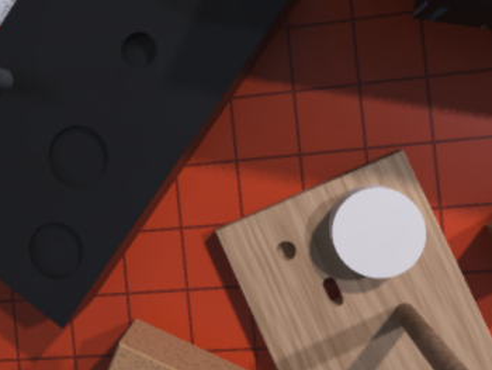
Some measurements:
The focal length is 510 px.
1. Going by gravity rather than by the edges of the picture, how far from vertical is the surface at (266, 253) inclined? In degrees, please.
90
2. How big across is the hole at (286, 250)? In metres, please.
0.008
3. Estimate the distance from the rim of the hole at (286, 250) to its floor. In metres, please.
0.006
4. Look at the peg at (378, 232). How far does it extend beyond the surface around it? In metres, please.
0.012
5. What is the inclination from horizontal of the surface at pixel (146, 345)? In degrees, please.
90
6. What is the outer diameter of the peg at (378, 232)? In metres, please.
0.035
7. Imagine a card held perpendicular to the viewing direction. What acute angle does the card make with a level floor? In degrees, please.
6
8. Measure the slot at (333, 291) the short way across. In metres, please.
0.006
